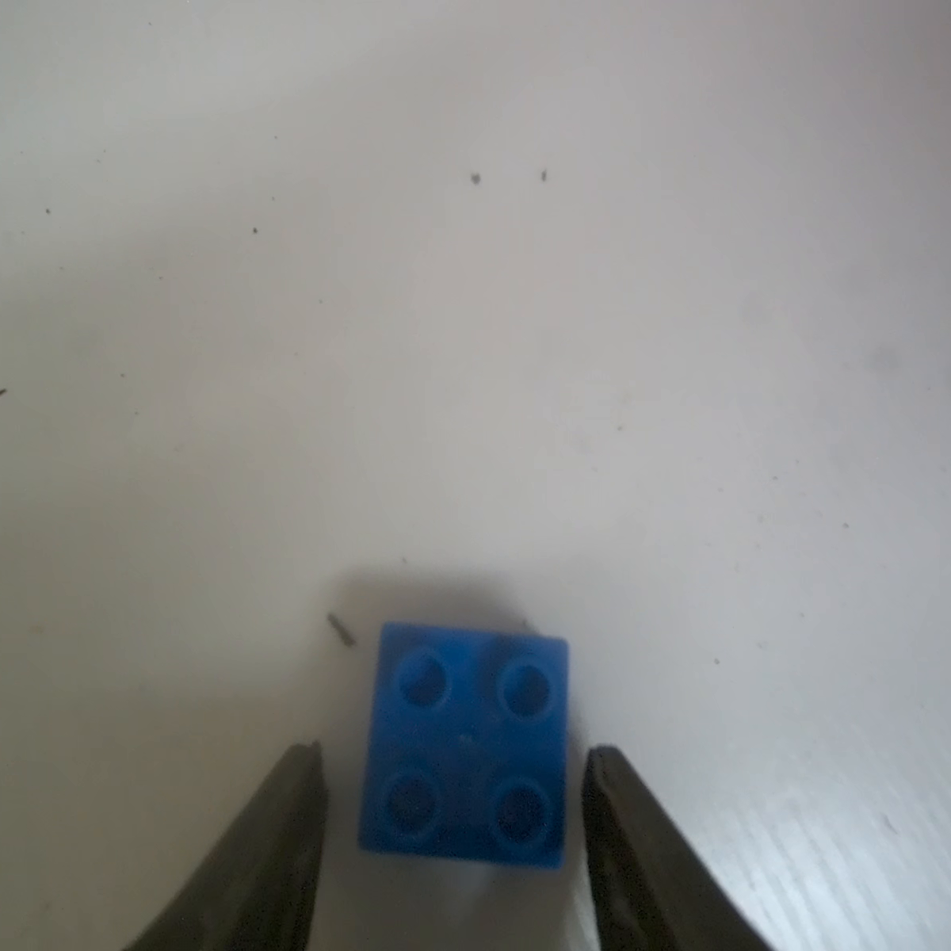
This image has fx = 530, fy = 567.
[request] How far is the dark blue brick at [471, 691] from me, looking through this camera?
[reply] around 86 mm
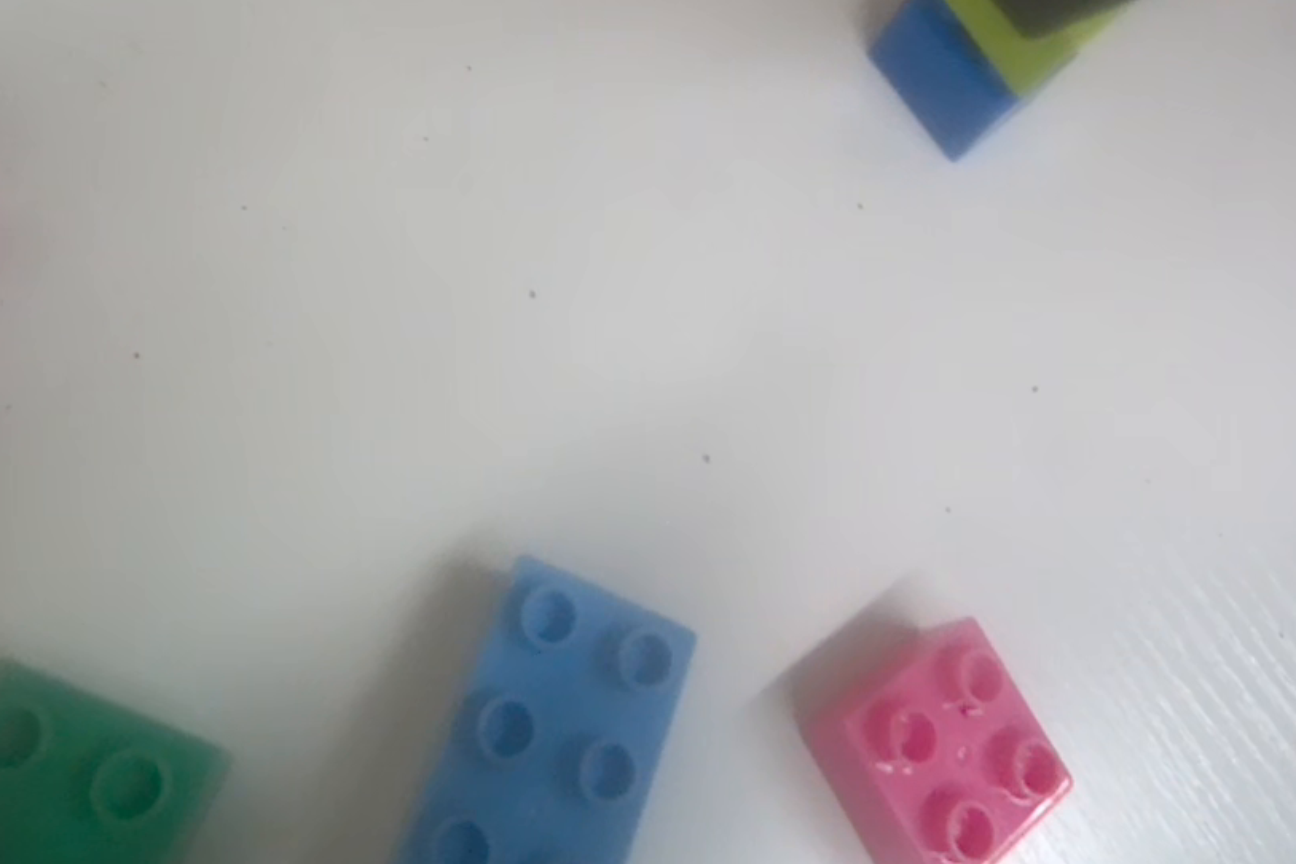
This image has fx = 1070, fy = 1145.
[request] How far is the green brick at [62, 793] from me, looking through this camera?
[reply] around 137 mm
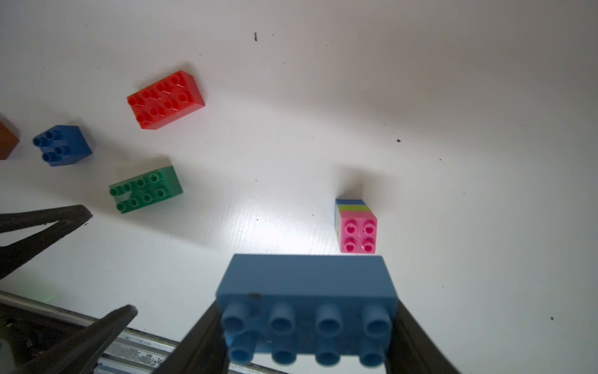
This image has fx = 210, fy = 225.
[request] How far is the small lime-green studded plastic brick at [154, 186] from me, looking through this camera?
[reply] around 227 mm
